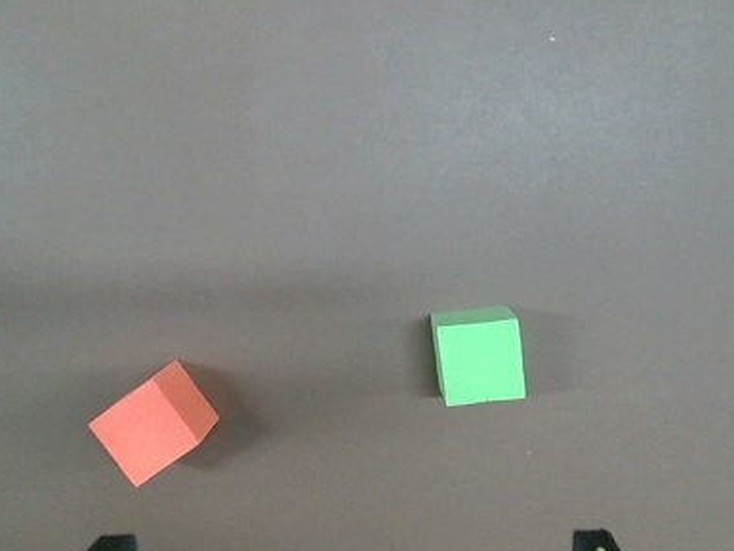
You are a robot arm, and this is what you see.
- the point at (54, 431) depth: 61.5 cm
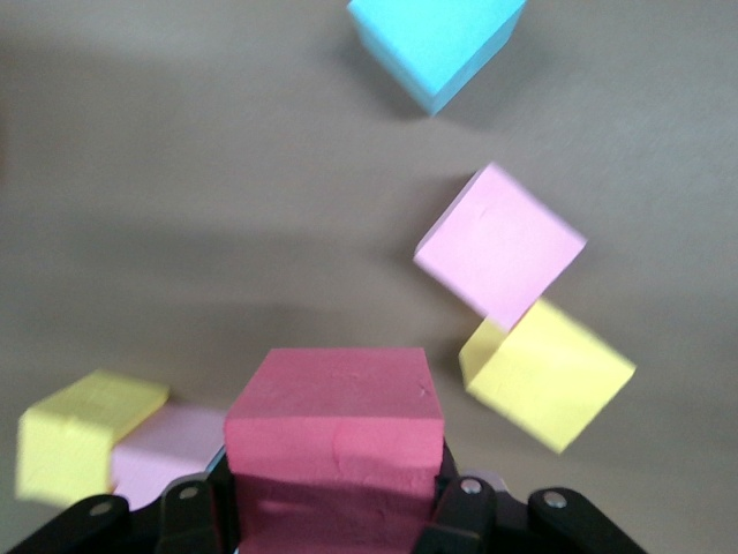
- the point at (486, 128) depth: 26.7 cm
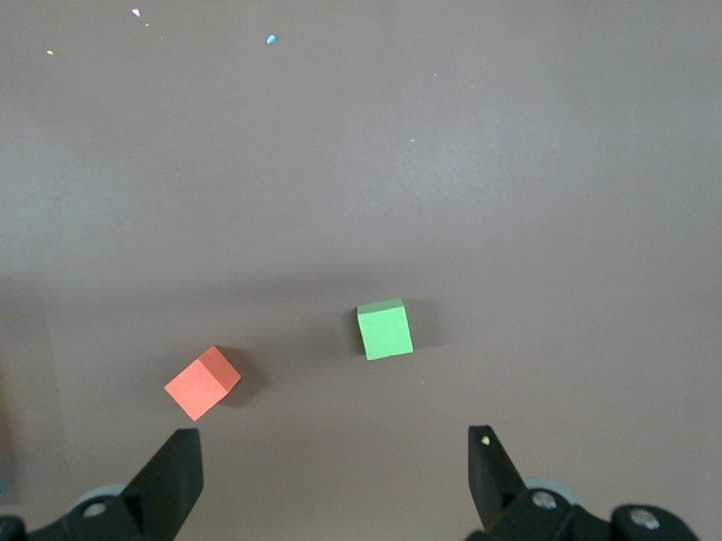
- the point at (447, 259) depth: 60.8 cm
